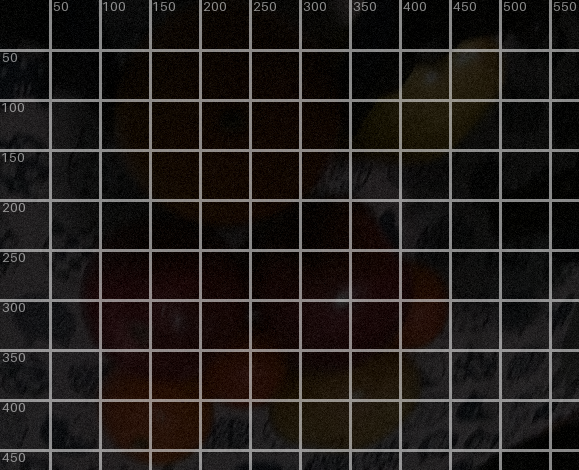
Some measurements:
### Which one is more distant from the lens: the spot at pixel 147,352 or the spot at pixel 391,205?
The spot at pixel 391,205.

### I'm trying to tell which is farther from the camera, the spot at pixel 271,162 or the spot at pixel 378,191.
The spot at pixel 378,191.

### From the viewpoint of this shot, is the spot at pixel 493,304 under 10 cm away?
Nope.

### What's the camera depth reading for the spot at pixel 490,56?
11.0 cm.

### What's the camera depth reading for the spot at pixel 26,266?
16.3 cm.

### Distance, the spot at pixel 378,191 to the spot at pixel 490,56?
9.4 cm.

